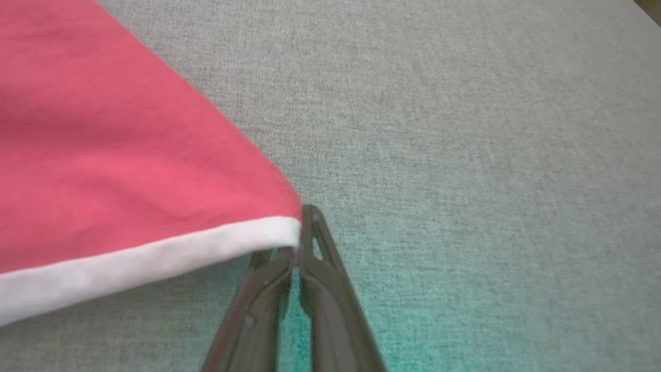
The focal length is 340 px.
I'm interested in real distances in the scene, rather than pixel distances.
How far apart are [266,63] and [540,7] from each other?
0.19 m

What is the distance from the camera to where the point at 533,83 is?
0.589 feet

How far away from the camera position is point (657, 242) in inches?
5.84

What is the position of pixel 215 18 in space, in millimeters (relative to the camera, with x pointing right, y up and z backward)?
(-51, 75, -149)

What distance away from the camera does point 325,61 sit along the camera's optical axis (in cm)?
15.1

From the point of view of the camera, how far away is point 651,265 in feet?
0.47

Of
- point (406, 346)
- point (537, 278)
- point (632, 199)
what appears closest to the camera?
point (406, 346)

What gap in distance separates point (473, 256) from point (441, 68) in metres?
0.09

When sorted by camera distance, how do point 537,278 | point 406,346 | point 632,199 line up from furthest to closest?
point 632,199, point 537,278, point 406,346

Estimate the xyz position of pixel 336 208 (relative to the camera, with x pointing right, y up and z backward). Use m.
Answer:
(0.002, -0.008, -0.119)

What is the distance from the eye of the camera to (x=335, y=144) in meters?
0.13

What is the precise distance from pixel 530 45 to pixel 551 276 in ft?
0.44

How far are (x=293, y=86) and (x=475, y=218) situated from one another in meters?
0.09

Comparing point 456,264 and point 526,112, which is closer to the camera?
point 456,264

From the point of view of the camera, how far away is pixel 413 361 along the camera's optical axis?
0.338 feet

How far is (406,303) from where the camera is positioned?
0.362 ft

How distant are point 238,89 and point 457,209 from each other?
9.4cm

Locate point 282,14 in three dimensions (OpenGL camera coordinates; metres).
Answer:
(-0.023, 0.081, -0.161)

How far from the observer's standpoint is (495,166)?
0.14 m

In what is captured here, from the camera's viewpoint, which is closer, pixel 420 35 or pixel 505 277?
pixel 505 277

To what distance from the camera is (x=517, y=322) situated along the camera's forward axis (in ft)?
0.38
